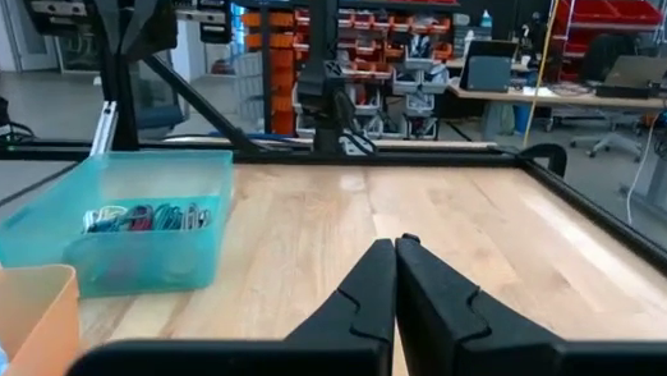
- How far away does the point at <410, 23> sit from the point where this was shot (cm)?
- The point at <410, 23> lies at roughly 217.8 cm from the camera.
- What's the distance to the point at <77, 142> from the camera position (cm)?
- The point at <77, 142> sits 77.4 cm from the camera.
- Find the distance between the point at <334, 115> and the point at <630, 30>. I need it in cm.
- Between the point at <334, 115> and the point at <630, 30>, the distance is 478.7 cm.
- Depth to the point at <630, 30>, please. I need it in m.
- The point at <630, 30> is at a depth of 4.081 m.
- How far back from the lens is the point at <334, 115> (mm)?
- From the lens, the point at <334, 115> is about 738 mm away.
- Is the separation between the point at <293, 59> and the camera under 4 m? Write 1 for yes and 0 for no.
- 1
